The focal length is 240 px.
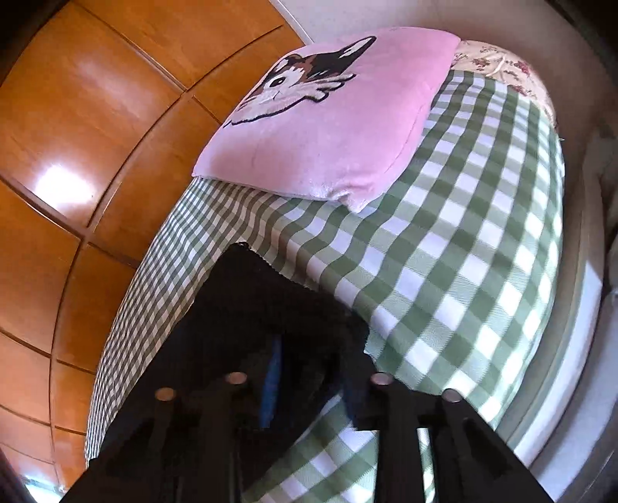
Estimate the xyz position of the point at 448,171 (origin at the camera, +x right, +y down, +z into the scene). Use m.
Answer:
(0.103, -0.070, 0.139)

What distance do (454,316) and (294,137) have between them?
0.183 m

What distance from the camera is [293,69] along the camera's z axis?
0.265m

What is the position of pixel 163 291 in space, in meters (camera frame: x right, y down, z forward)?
(-0.200, 0.033, 0.287)

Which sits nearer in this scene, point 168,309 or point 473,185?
point 473,185

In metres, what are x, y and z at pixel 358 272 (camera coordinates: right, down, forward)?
(0.032, 0.003, 0.144)

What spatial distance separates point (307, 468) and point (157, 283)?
31.9cm

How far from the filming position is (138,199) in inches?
16.74

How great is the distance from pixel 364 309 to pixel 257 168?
17.4 cm

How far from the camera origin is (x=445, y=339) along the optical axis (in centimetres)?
10.3

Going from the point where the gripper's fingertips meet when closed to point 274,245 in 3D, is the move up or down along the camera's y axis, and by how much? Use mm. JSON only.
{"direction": "up", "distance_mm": 55}

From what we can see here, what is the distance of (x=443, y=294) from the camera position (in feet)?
0.368

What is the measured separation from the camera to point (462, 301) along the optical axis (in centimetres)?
10.5

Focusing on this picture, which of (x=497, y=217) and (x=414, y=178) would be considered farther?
(x=414, y=178)

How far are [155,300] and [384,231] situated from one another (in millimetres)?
316

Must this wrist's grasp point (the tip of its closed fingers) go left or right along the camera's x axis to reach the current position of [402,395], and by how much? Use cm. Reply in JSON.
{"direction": "right", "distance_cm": 3.2}

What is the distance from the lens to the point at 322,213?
18.1 cm

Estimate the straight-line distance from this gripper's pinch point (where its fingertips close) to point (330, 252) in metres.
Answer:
0.059

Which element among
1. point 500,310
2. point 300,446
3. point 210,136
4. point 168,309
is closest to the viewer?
point 500,310

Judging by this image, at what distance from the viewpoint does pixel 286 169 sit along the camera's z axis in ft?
0.616

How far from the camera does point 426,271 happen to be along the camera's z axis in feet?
0.402

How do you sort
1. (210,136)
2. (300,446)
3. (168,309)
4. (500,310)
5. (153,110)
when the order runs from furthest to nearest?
(210,136) > (153,110) > (168,309) > (300,446) > (500,310)

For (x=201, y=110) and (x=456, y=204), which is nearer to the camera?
(x=456, y=204)

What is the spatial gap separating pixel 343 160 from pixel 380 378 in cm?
13.6

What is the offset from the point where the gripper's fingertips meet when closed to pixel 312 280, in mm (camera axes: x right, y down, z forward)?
(3, -28, 34)

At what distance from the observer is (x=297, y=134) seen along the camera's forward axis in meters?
0.182

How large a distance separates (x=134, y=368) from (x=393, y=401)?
1.197ft
